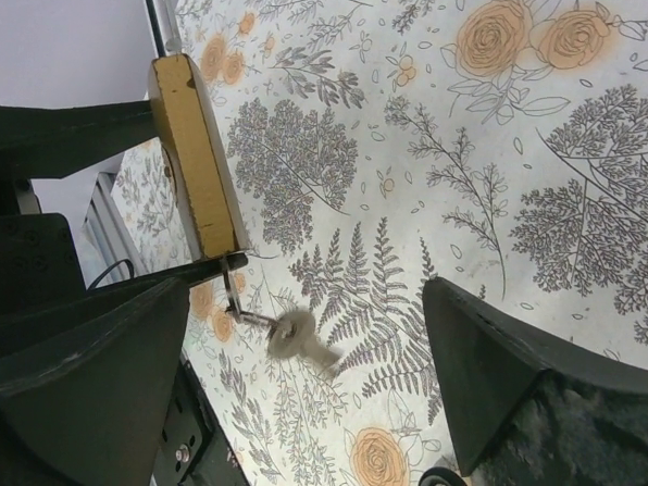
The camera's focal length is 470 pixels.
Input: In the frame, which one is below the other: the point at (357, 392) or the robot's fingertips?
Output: the point at (357, 392)
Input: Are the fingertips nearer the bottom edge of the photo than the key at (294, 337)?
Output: no
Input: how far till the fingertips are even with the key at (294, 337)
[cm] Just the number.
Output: 7.0
